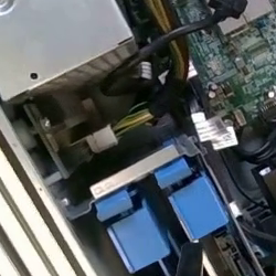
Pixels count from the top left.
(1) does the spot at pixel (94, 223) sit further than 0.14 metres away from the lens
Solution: Yes.
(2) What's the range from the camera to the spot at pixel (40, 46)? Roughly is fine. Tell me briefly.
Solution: Somewhere near 0.19 metres.
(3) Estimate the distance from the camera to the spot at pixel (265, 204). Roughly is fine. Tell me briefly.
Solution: About 0.33 metres.
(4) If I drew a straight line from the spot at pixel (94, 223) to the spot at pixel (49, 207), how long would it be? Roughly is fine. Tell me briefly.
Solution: Approximately 0.03 metres.
